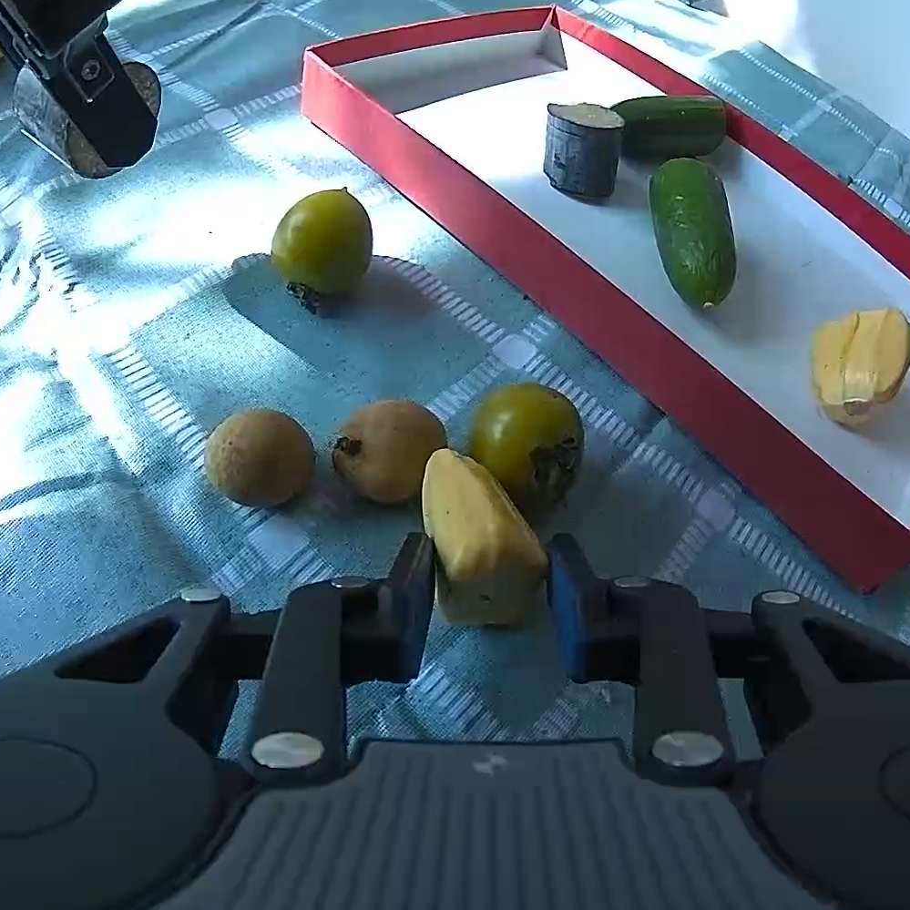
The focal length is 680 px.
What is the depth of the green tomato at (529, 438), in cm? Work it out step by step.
Actual span ≈ 3.4 cm
Opposite edges: (487, 395), (572, 482)
Apparent span = √((572 - 487)² + (482 - 395)²) = 122 px
Distance from the camera = focal length × actual span / apparent span = 680 × 3.4 / 122 = 19.0 cm
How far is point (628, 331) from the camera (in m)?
0.223
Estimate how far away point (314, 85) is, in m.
0.274
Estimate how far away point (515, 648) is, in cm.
17.4
